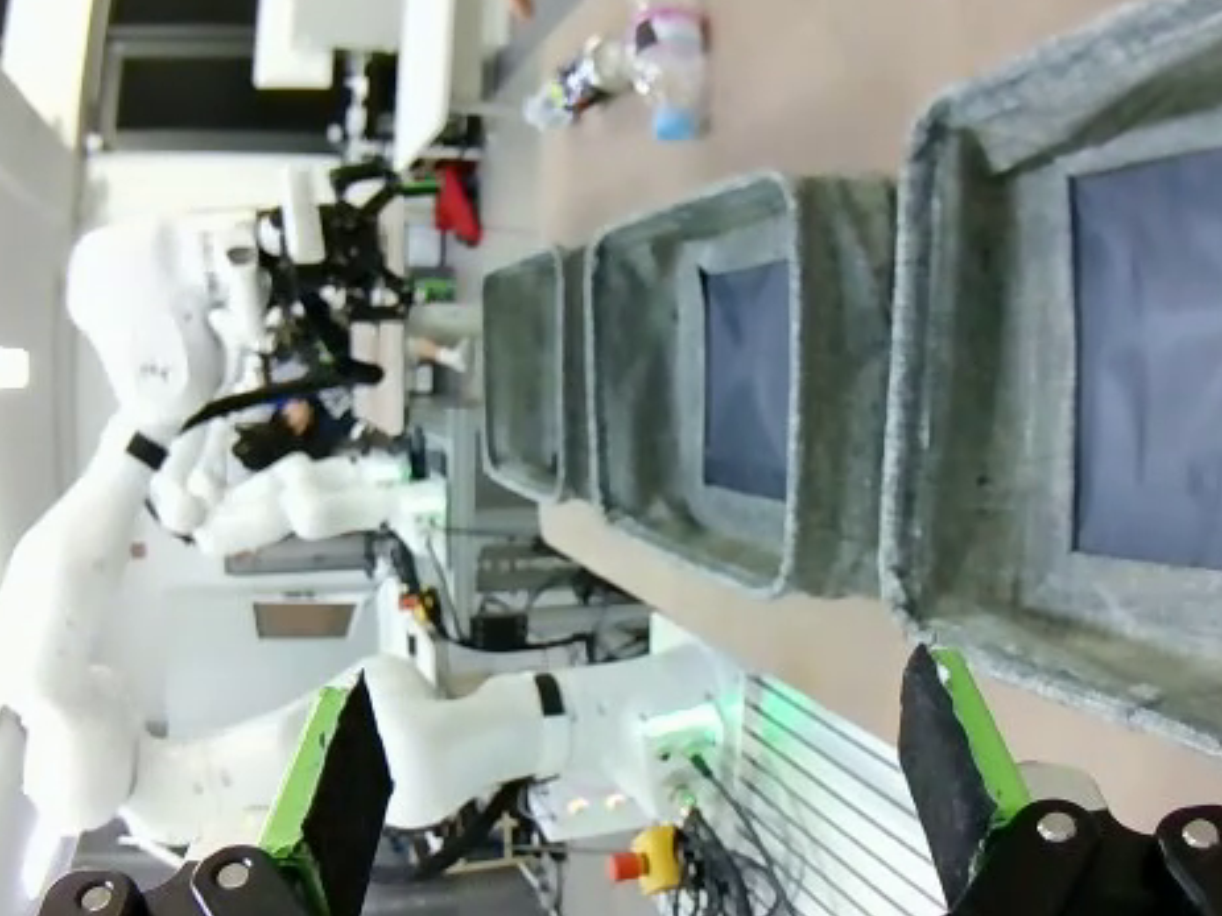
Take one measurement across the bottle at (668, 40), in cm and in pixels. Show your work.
Physical span ≈ 5.8 cm
Endpoints: (629, 40), (706, 40)
Apparent span = 706 - 629 = 77 px
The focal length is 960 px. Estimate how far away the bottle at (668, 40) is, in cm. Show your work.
Depth = focal length · physical span / apparent span = 960 · 5.8 / 77 = 72.3 cm
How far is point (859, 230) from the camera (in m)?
0.465
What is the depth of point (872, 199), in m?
0.475
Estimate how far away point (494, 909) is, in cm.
423.7
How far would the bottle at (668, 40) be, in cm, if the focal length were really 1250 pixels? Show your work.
Depth = focal length · physical span / apparent span = 1250 · 5.8 / 77 = 94.2 cm
